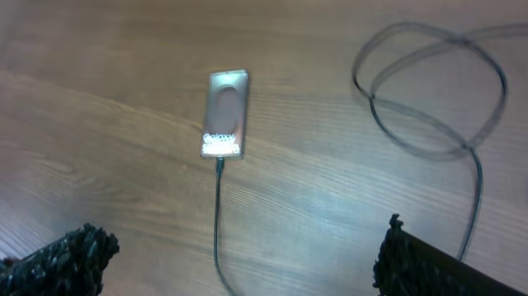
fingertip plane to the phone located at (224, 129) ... 39 cm
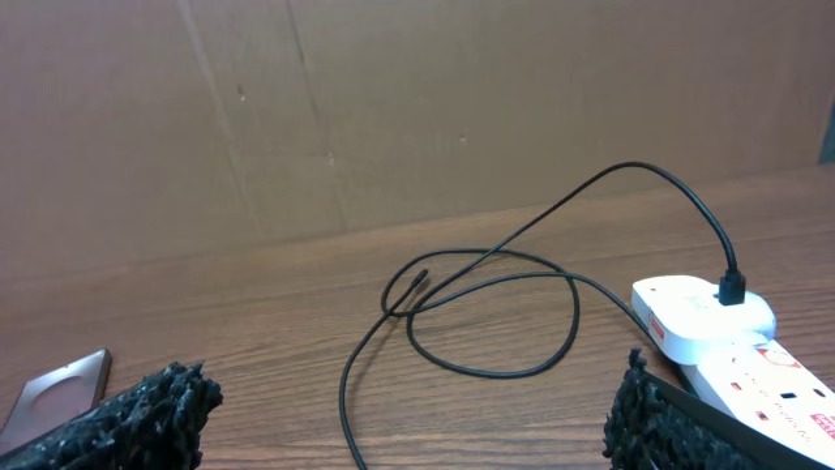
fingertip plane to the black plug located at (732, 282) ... 17 cm
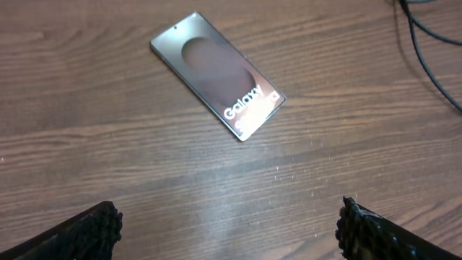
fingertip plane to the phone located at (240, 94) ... 20 cm
